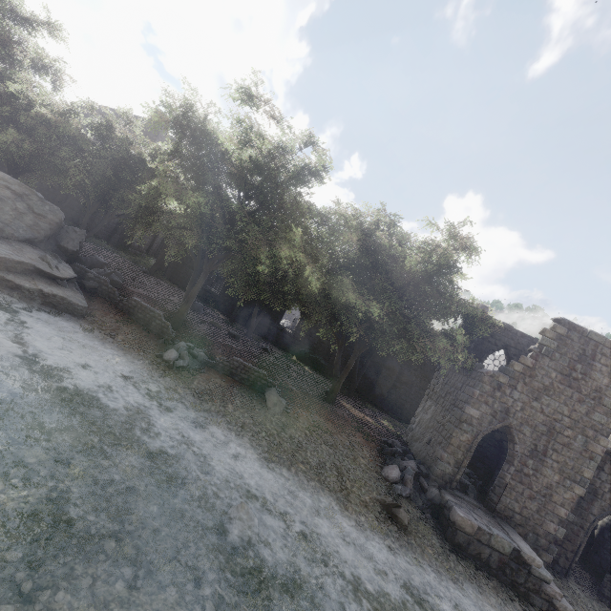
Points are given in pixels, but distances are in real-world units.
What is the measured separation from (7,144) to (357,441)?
22.3 m

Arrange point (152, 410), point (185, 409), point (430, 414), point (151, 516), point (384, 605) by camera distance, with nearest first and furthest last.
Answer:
1. point (151, 516)
2. point (384, 605)
3. point (152, 410)
4. point (185, 409)
5. point (430, 414)

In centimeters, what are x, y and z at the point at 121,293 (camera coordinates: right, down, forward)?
(-975, -63, 1620)

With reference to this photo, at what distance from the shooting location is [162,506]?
7.49m

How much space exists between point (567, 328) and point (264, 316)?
2234 centimetres

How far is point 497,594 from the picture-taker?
11000 millimetres

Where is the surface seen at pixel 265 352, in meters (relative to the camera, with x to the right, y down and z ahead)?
(-2.86, 3.41, 22.03)

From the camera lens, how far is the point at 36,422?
25.8 ft

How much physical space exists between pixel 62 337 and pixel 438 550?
16.0m

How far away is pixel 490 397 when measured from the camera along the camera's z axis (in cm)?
1455

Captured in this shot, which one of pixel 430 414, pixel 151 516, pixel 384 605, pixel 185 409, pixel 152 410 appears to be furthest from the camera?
pixel 430 414

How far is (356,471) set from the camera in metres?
13.1

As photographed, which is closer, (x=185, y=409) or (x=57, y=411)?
(x=57, y=411)

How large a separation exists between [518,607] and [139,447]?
1427 centimetres

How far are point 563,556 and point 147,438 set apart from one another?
19698 mm

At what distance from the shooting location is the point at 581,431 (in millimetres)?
14039

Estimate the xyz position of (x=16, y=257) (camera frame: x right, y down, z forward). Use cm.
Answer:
(-1126, -188, 1191)

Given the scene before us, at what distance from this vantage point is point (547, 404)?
14.3 metres

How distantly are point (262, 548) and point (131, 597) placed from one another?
10.4 ft

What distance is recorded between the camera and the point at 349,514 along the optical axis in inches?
419

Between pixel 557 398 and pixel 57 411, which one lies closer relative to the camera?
pixel 57 411

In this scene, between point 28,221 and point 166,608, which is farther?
point 28,221

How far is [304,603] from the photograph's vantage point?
7141mm
